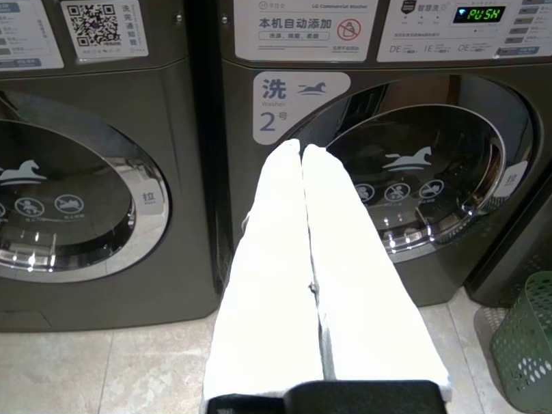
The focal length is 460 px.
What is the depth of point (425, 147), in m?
0.85
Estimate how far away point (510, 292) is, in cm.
130.6
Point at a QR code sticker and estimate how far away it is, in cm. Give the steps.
Position in the image: (93, 24)
Edge pixels: (70, 26), (118, 24)
Apparent span = √((118 − 70)² + (26 − 24)²) = 48 px
Actual span ≈ 6.2 cm
Depth = focal length × actual span / apparent span = 460 × 6.2 / 48 = 59.4 cm
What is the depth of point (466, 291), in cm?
140.3
